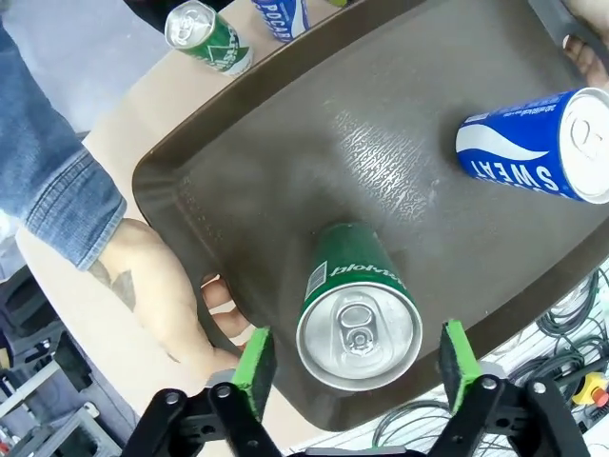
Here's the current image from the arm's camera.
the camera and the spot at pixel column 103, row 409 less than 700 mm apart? no
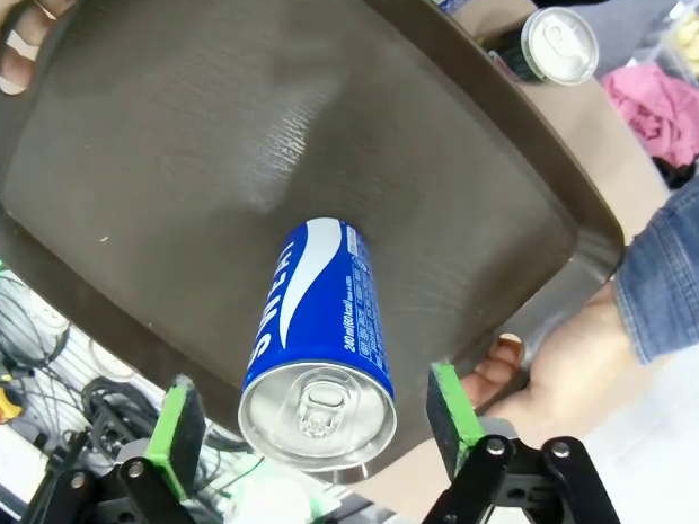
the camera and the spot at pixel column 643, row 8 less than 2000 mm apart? yes
